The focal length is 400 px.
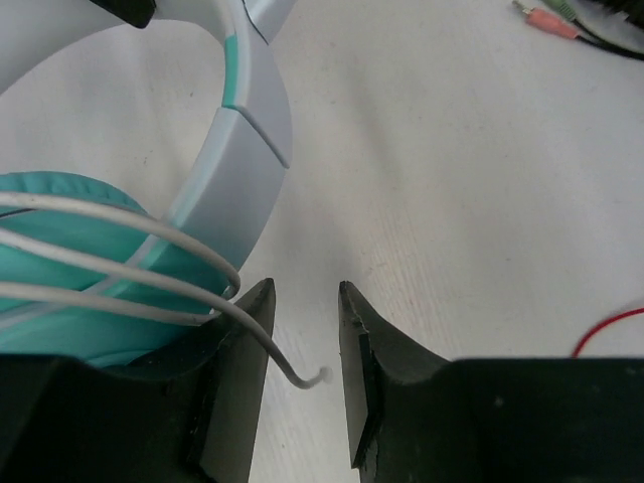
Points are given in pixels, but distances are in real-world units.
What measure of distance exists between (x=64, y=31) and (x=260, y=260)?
0.156 meters

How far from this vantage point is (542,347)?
24.9cm

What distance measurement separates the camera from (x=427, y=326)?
25.4cm

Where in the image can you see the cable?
(322, 374)

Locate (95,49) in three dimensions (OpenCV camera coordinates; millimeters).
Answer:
(-164, -143, 281)

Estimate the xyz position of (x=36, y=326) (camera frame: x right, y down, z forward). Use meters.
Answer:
(-0.057, 0.016, 0.077)

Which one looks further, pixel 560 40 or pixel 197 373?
pixel 560 40

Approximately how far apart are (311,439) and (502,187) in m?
0.206

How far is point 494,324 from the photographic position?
0.825ft

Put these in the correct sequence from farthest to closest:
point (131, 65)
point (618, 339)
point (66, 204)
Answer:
1. point (131, 65)
2. point (618, 339)
3. point (66, 204)

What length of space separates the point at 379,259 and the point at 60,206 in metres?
0.204

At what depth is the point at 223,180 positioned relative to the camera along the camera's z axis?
89mm

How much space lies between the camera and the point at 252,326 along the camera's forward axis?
10.4 centimetres

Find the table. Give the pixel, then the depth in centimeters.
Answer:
(453, 151), 25.9 centimeters

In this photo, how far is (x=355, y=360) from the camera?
9.5 cm

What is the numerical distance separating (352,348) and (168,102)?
0.806 feet

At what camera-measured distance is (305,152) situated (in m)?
0.266

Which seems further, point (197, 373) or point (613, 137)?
point (613, 137)

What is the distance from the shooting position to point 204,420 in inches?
2.56
